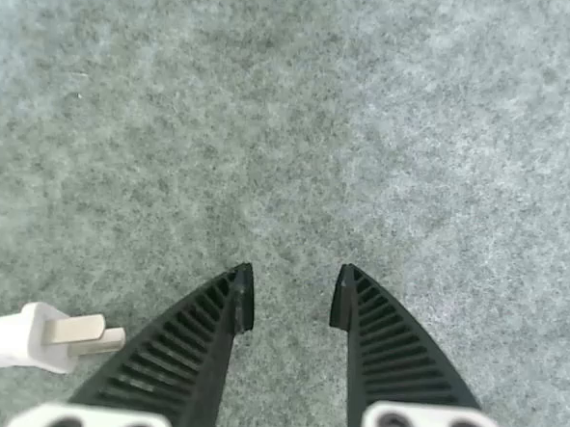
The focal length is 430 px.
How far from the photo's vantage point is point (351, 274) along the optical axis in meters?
0.122

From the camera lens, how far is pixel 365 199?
14.4 cm

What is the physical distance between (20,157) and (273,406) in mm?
107

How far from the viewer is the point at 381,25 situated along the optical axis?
0.488 ft

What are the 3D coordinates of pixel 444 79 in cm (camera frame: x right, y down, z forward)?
(5.5, -4.7, 15.1)

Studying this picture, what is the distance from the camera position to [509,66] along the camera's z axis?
155 mm

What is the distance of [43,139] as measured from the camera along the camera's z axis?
131mm

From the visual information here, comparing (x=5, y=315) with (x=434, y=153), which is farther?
(x=434, y=153)

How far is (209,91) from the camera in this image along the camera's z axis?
139mm

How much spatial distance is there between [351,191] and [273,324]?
5.0 centimetres

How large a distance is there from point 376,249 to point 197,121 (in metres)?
0.071

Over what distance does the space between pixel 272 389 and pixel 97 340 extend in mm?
54

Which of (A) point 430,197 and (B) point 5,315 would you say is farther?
(A) point 430,197

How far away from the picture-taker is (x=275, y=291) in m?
0.138

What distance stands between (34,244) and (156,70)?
64 mm

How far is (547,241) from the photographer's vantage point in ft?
0.503

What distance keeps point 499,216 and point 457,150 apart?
2.7 centimetres

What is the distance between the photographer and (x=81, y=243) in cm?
13.0

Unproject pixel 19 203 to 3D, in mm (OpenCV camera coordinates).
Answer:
(-77, -3, 129)

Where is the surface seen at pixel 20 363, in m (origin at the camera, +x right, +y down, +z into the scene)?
(-0.070, 0.040, 0.117)
